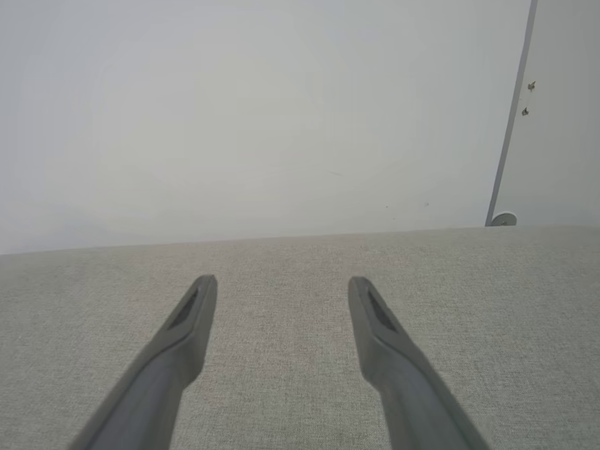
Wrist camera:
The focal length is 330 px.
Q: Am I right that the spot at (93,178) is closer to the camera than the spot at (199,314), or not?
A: no
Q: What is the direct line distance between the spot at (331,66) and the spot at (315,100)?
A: 4.9 centimeters
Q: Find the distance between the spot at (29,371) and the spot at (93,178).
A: 39.5 centimeters
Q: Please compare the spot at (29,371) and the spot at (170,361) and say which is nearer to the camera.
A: the spot at (170,361)
